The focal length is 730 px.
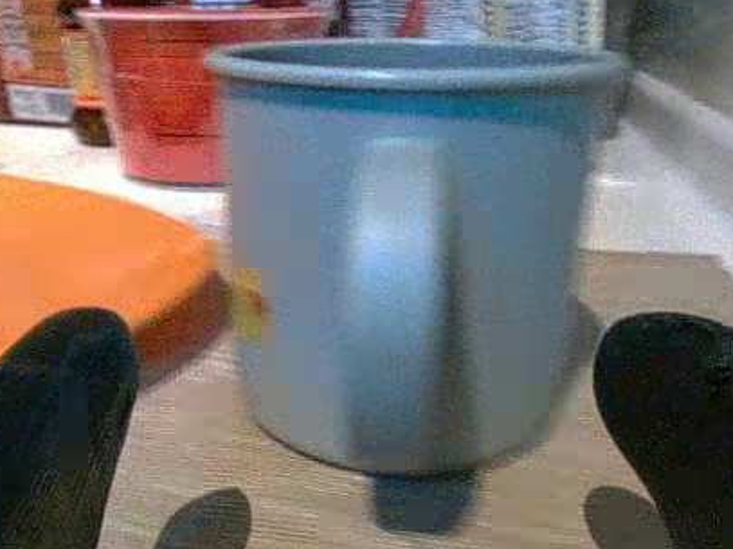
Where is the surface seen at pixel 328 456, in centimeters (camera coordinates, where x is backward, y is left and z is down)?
(-14.4, 0.7, 3.6)

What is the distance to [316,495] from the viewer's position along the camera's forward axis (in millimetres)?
138

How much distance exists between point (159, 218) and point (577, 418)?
156 mm

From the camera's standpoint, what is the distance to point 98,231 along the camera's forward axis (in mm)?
244

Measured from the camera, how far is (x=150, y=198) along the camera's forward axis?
34.1 cm

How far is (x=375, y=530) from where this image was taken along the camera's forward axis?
130 mm

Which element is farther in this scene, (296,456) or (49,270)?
(49,270)

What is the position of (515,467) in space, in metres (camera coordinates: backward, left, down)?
(-0.147, -0.030, 0.039)

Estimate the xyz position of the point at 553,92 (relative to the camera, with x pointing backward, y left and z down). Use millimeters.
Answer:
(-120, -30, -29)

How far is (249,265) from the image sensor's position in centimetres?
14.0

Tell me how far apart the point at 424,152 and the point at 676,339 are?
0.147 feet

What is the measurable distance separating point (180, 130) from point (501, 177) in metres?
0.250

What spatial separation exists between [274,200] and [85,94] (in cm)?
35.8

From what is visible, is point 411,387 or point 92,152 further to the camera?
point 92,152

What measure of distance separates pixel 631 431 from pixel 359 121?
0.060 m

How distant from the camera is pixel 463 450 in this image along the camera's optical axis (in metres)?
0.140

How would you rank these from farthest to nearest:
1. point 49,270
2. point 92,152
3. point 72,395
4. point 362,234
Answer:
point 92,152 > point 49,270 > point 362,234 > point 72,395

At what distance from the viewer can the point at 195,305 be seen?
212 millimetres

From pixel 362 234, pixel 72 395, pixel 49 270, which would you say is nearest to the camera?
pixel 72 395

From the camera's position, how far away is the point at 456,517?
13.3cm

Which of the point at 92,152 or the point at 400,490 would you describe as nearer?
the point at 400,490

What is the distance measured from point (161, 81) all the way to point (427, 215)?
0.858ft

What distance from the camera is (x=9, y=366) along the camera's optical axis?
73 mm
